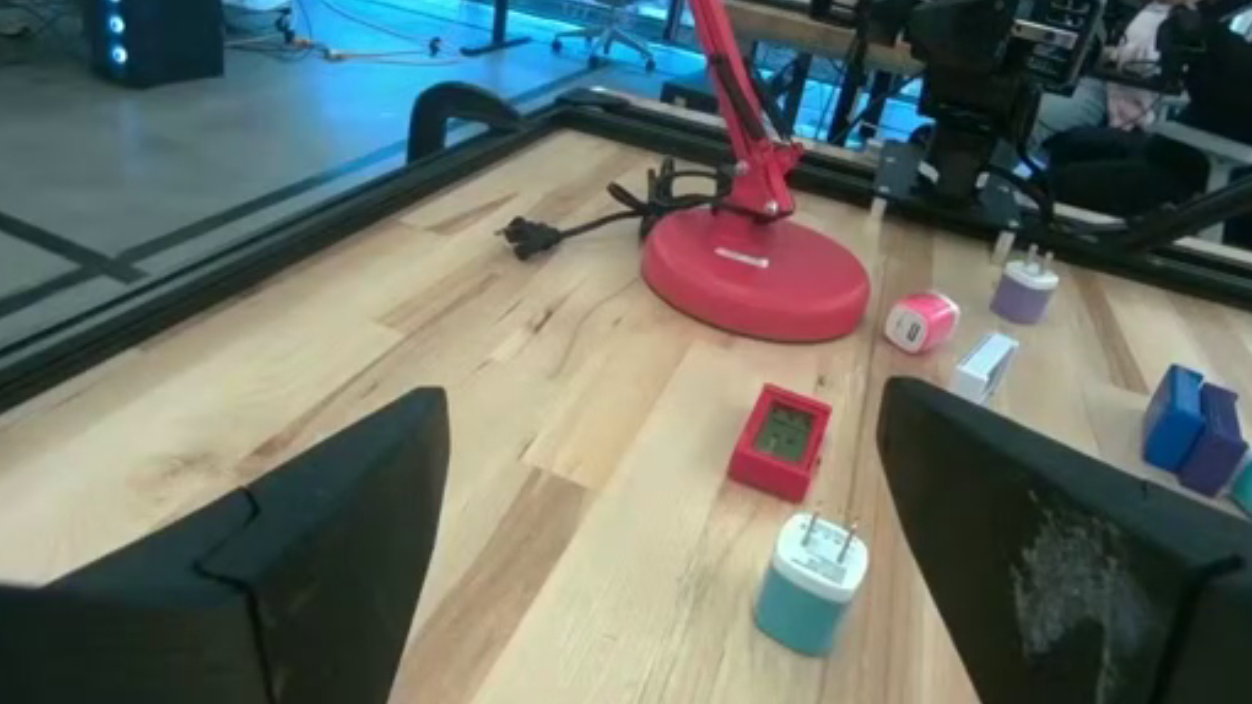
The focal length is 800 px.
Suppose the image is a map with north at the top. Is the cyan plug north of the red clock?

No.

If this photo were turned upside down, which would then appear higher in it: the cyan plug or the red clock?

The cyan plug.

